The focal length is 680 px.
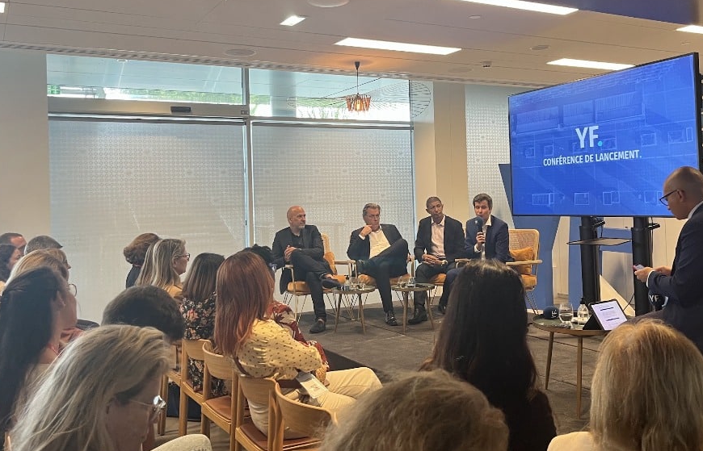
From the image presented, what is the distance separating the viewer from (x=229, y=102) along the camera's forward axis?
8.31 metres

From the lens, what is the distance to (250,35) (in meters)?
5.95

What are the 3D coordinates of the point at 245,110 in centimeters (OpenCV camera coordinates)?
(-129, -140, 835)

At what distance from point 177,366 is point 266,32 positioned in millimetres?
2942

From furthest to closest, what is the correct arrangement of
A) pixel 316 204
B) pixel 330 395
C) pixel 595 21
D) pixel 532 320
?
pixel 316 204, pixel 595 21, pixel 532 320, pixel 330 395

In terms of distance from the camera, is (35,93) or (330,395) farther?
(35,93)

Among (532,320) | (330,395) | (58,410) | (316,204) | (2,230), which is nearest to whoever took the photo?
(58,410)

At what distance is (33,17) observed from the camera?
516cm

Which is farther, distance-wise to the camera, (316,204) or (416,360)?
(316,204)

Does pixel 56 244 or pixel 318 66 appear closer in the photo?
pixel 56 244

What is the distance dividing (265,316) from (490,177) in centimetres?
719

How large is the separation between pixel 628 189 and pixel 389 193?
4.83m

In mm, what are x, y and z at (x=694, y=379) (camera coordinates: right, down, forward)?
(737, 332, 1443)

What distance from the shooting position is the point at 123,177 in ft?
25.4

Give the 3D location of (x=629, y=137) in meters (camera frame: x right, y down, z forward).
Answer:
(1.94, -0.62, 4.72)

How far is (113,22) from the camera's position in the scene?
5.36 m

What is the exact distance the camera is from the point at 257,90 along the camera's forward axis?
27.8 ft

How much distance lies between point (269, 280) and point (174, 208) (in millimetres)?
5125

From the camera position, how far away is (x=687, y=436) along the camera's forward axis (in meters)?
1.40

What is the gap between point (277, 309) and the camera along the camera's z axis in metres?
3.36

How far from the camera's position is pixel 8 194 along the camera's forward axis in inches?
273

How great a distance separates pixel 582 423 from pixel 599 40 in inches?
154

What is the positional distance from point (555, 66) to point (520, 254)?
2192mm
